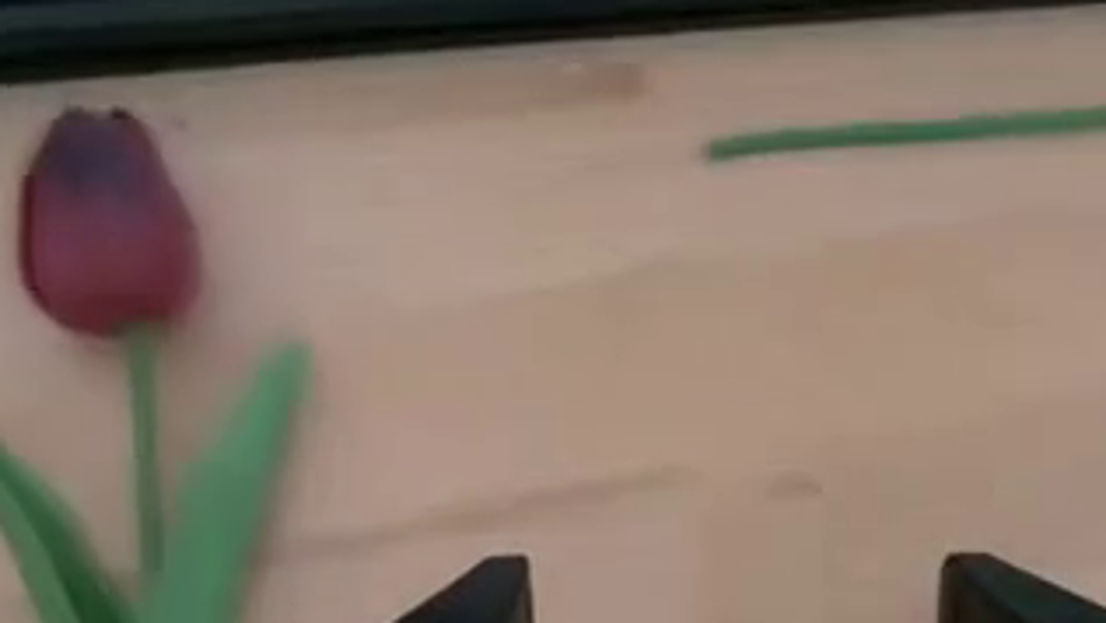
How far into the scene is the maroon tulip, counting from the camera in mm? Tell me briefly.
The estimated depth of the maroon tulip from the camera is 227 millimeters.
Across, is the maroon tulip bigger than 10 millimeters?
yes
